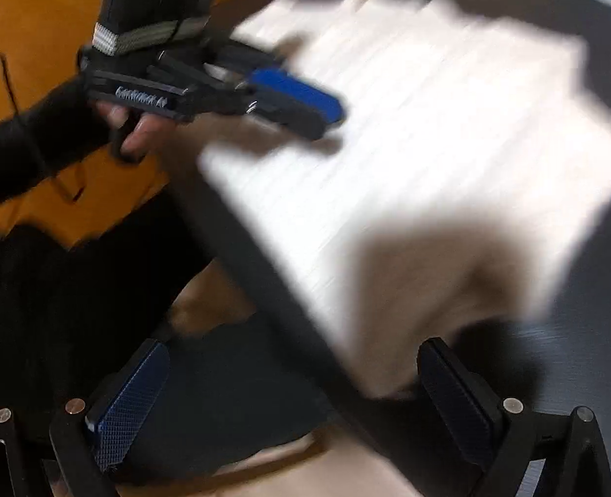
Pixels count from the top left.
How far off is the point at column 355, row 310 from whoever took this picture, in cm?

About 17.0 centimetres.

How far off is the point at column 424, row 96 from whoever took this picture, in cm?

About 17.8 centimetres.

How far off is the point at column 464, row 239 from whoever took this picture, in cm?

About 14.1 centimetres.

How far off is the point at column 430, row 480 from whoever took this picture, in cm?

About 12.0 centimetres.

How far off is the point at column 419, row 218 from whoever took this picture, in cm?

About 15.6 centimetres.

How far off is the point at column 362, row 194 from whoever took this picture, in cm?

About 18.0 centimetres.

